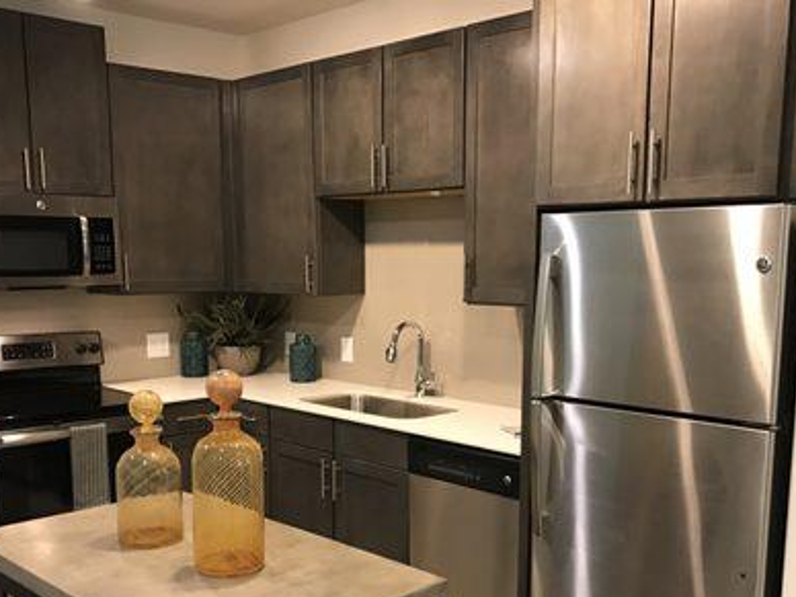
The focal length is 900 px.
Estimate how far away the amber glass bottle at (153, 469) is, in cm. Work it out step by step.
Opposite edges: (146, 389), (150, 549)
Physical size ≈ 38.1 cm
Size in the image = √((150 - 146)² + (549 - 389)²) = 160 px
Depth = focal length · physical size / size in the image = 900 · 38.1 / 160 = 214.3 cm
